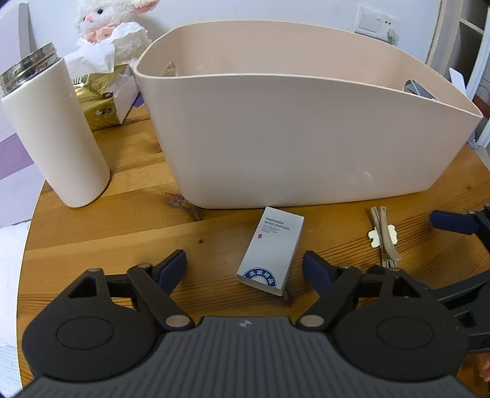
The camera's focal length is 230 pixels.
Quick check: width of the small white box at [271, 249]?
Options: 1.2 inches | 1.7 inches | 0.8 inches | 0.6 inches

1.2 inches

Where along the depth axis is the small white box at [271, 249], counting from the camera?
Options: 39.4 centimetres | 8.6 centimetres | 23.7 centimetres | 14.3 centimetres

14.3 centimetres

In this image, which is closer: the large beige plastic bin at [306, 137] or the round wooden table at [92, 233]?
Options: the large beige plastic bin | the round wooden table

the large beige plastic bin

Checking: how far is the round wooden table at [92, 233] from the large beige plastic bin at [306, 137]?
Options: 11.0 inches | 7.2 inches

7.2 inches

